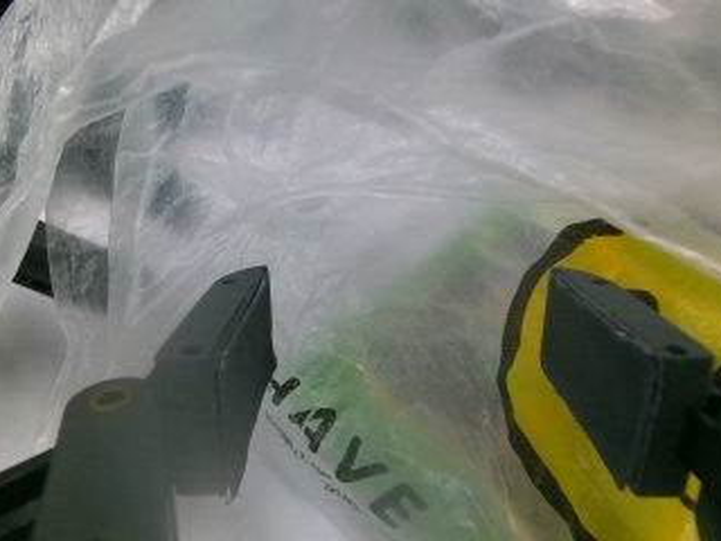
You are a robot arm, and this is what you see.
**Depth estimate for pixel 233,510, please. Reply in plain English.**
The estimated depth of pixel 233,510 from the camera is 6.5 inches.

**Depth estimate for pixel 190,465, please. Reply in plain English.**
The estimated depth of pixel 190,465 from the camera is 2.6 inches.

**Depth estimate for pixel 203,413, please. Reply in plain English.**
The estimated depth of pixel 203,413 from the camera is 2.6 inches.

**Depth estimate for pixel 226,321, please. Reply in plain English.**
The estimated depth of pixel 226,321 from the camera is 2.9 inches.

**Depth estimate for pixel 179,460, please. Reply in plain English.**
The estimated depth of pixel 179,460 from the camera is 2.6 inches.

